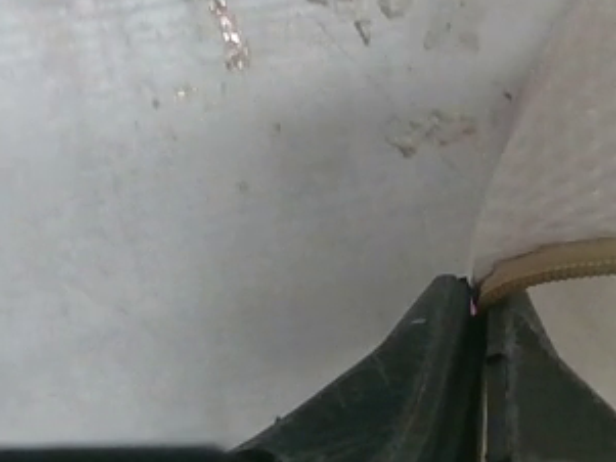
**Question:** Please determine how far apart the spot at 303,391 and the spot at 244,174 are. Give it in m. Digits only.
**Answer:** 0.055

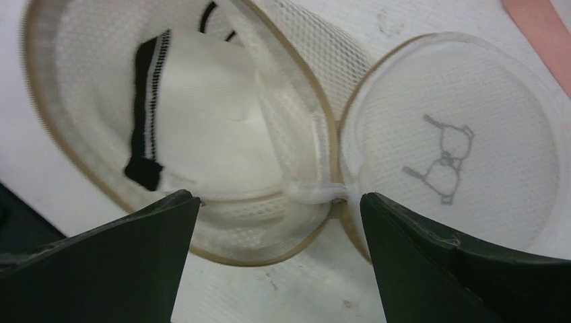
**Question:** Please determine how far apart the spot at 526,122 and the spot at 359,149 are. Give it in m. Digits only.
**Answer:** 0.132

